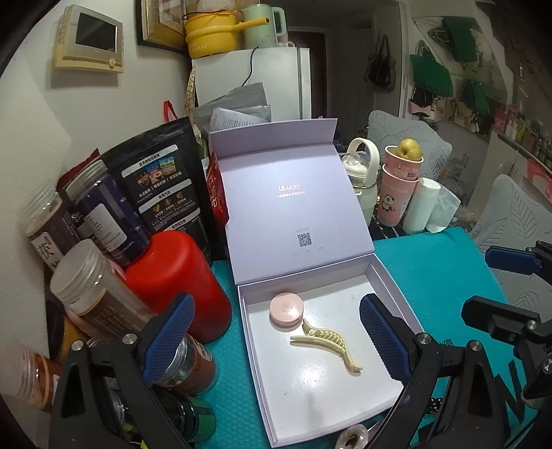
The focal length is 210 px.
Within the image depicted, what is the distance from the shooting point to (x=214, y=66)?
2.113 ft

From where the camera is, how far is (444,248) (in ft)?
1.193

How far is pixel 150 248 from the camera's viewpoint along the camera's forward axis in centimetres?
21.8

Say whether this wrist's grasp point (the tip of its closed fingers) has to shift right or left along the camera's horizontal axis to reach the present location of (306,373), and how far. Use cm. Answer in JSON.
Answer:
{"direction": "right", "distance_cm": 4.2}

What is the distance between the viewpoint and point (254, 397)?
215mm

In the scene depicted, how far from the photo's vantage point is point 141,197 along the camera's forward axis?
23.7cm

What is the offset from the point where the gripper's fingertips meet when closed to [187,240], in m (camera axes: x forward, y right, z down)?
(0.097, -0.100, -0.027)

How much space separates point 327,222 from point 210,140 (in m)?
0.232

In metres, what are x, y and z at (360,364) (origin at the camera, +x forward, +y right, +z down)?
(0.234, 0.118, 0.180)

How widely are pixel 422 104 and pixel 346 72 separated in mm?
1522

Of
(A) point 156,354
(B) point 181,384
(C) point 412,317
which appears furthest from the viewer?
(C) point 412,317

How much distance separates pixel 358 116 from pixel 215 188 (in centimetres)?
271.0

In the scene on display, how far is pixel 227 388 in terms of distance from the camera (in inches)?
8.86

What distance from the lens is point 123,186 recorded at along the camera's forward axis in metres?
0.214

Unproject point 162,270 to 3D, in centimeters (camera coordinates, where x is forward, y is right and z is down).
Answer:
(19.6, -11.7, 3.8)

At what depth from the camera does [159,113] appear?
21.94 inches

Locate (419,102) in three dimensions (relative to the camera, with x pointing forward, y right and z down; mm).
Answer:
(1230, 1236, -1118)

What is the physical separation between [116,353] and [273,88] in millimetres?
971

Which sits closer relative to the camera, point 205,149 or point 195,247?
point 195,247

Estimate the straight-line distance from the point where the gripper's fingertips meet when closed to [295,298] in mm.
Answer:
185

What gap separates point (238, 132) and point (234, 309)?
0.942ft

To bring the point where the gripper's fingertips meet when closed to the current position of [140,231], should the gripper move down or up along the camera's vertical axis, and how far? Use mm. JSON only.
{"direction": "up", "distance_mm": 37}

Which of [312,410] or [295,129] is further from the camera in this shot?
[295,129]

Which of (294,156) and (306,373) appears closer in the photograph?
(306,373)

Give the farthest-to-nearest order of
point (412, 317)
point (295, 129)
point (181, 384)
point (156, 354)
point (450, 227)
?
point (450, 227) → point (295, 129) → point (412, 317) → point (181, 384) → point (156, 354)

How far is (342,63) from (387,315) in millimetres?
3381

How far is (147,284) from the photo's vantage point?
0.185 m
